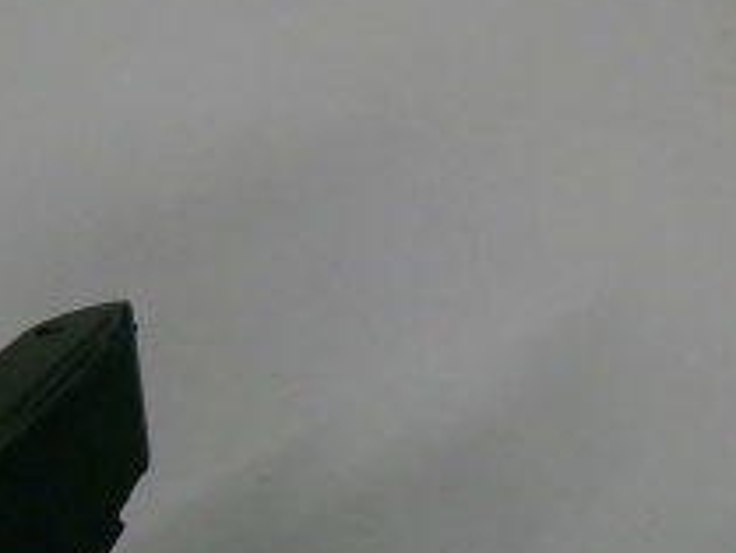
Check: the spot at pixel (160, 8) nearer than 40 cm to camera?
Yep.
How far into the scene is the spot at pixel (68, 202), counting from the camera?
About 16.2 cm.
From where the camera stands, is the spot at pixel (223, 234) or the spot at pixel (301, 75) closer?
The closer one is the spot at pixel (223, 234).
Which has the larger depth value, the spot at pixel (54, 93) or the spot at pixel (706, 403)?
The spot at pixel (54, 93), by depth.
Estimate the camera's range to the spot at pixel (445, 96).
The camera is 18.7 cm from the spot at pixel (445, 96).
